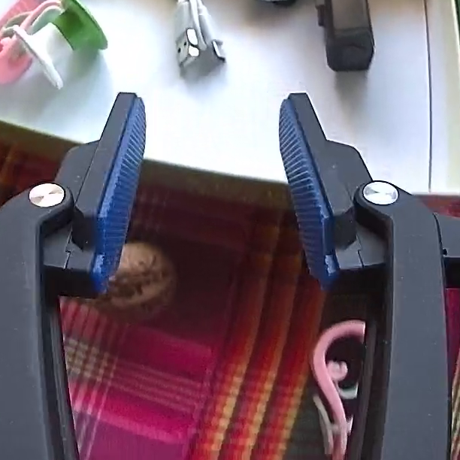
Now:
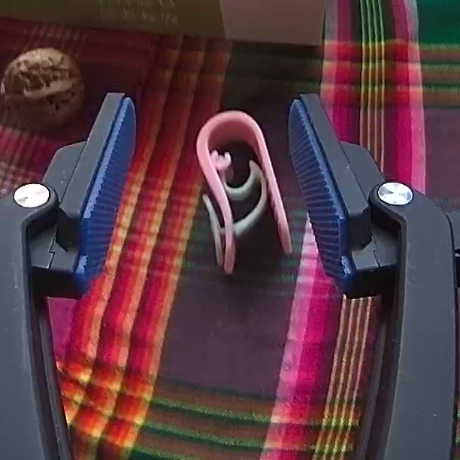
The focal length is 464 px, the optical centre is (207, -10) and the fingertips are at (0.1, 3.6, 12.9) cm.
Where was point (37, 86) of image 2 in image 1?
[127, 294]
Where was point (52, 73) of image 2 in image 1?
[144, 278]
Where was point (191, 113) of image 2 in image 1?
[294, 305]
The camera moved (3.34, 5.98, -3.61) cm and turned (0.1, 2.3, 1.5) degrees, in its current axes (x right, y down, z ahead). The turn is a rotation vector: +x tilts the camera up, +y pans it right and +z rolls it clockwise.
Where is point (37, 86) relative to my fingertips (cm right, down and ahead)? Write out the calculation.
Same point in image 1: (127, 294)
Lens distortion: too large to triangulate
Estimated depth ≈ 15.3 cm
Right of the camera ≈ -6.0 cm
Down from the camera ≈ 3.4 cm
Offset = (right, down, depth) - fingertips = (-6.0, 3.4, 15.3) - (0.1, 3.6, 12.9) = (-6.1, -0.2, 2.4) cm
Between the fingers? no
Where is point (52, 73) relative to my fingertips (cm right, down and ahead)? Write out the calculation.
Same point in image 1: (144, 278)
Lens distortion: too large to triangulate
Estimated depth ≈ 15.7 cm
Right of the camera ≈ -5.5 cm
Down from the camera ≈ 3.0 cm
Offset = (right, down, depth) - fingertips = (-5.5, 3.0, 15.7) - (0.1, 3.6, 12.9) = (-5.6, -0.6, 2.8) cm
Between the fingers? no
